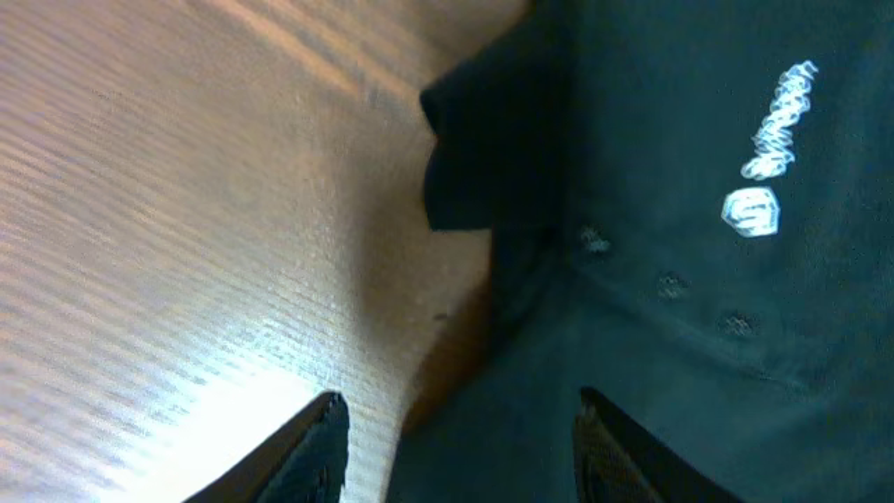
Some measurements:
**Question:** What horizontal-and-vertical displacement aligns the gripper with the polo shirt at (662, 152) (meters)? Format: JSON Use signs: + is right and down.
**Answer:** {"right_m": 0.09, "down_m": -0.03}

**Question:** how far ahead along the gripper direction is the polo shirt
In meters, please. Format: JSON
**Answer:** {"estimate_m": 0.11}

